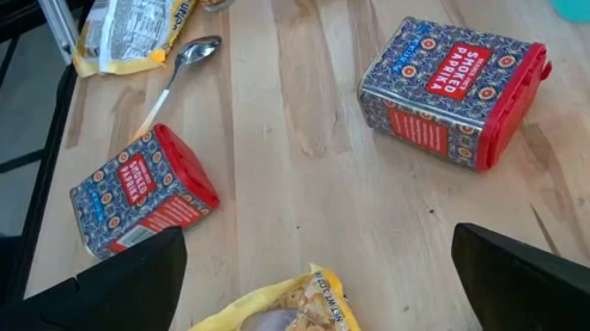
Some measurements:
range to the point at (517, 51):
20.7 centimetres
range delta the point at (11, 252) minus the point at (164, 198):
33.1 centimetres
depth to the point at (371, 25):
31.4 centimetres
the point at (516, 201) depth (from camera):
21.4 centimetres
measured depth of the point at (40, 215):
33.8 centimetres
the point at (561, 66) depth from viewpoint:
24.4 centimetres
